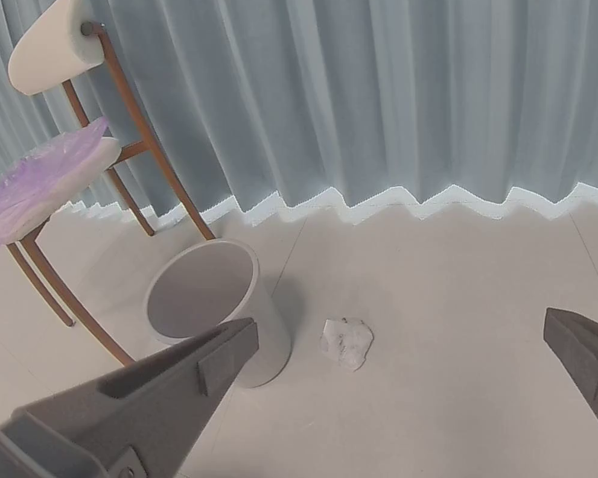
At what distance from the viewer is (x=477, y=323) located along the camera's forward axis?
577 mm

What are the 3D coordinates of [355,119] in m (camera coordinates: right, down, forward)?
(0.136, -0.303, 0.760)

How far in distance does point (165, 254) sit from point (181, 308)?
497 mm

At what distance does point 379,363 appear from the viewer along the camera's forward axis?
0.603 metres

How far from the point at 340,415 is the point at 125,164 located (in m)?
1.094

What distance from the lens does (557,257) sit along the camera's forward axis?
59.1 centimetres

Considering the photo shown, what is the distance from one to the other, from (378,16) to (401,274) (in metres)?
0.616

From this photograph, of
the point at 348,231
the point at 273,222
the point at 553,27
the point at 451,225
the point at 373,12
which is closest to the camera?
the point at 553,27

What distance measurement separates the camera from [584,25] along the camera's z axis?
0.355m

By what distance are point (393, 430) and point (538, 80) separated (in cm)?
79.2

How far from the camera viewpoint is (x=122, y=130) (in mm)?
1031

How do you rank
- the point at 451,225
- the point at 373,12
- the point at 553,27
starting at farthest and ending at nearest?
the point at 451,225 > the point at 373,12 > the point at 553,27

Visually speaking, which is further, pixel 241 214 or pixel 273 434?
pixel 241 214

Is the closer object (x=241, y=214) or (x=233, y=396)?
(x=233, y=396)

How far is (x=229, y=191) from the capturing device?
118.5cm

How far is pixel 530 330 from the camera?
0.518 meters

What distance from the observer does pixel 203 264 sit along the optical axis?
0.663 m

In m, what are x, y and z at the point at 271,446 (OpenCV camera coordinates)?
(-0.071, 0.379, 0.559)

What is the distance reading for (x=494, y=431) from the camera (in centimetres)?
43.3

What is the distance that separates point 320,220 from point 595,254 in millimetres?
778

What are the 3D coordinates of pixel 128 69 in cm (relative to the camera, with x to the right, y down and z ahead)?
(-53.4, -45.5, 83.5)

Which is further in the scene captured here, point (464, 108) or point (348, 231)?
point (348, 231)

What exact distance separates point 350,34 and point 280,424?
82.2cm
